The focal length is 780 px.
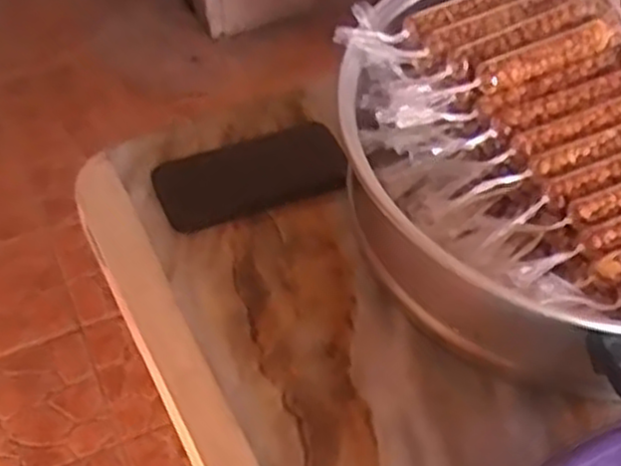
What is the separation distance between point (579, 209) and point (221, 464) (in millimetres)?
300

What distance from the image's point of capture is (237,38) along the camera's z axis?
7.647 ft

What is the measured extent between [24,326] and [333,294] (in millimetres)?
1190

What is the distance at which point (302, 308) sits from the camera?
1.967 feet

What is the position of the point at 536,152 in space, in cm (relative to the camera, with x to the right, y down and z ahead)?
(16.6, -5.7, 56.9)

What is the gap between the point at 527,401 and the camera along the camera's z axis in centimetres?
56.0

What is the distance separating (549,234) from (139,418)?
3.639 ft

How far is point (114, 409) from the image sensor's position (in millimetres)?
1490

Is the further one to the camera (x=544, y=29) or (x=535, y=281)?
(x=544, y=29)

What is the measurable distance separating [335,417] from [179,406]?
0.110 metres

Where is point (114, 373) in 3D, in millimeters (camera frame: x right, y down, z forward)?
(-375, 276, 1523)

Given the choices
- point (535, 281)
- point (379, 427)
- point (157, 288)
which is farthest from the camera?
point (157, 288)

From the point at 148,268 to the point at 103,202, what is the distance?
0.079m

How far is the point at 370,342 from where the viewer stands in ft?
1.909

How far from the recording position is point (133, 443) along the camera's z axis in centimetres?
147.5

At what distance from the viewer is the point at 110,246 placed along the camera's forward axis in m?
0.642

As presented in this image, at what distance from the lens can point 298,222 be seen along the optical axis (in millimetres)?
662

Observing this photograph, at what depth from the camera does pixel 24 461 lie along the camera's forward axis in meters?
1.457

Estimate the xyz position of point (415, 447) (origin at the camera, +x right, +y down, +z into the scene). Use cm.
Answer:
(7.4, 15.0, 53.1)

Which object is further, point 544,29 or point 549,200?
point 544,29

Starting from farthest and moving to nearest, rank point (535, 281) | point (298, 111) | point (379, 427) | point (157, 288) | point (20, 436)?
point (20, 436), point (298, 111), point (157, 288), point (379, 427), point (535, 281)

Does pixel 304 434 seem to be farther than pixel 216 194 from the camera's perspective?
No

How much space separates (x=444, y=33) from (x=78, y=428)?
115.0cm
